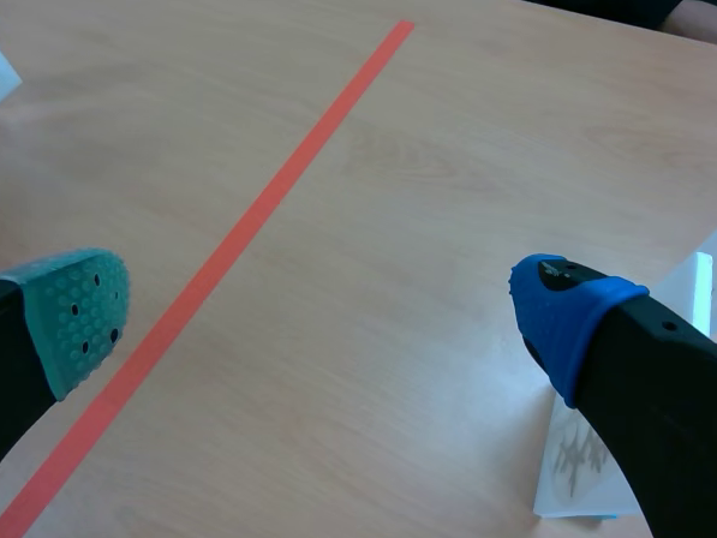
distance camera pixel x=413, y=151
In metres, please. A rough figure will do. Return JSON. -> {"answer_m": 0.43}
Is pixel x=190, y=352 nearer to the point the photo was taken from than pixel x=279, y=496? Return JSON. -> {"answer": false}
Where along the depth axis is pixel x=145, y=424, counting from the camera (metres)? A rough figure will do. Return JSON. -> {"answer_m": 0.31}
Range to pixel x=483, y=93 (metres)? A rough figure will do. Return JSON. -> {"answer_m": 0.47}
Please report the distance between the lens and pixel x=561, y=124. In metres, please. A rough figure will do. Return JSON. -> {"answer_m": 0.44}
What's the straight distance from pixel x=483, y=93 over to pixel x=145, y=424 (metres)? A rough figure will do. Return JSON. -> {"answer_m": 0.42}
